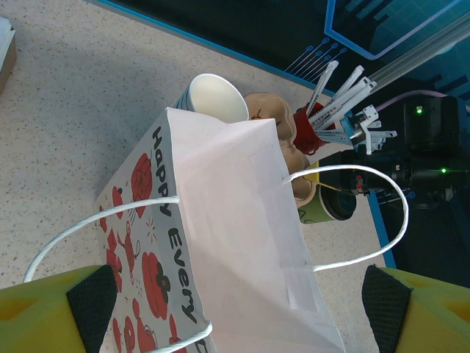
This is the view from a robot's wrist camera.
Distance from the fingertips to the paper bag near (236, 227): 6.4 inches.
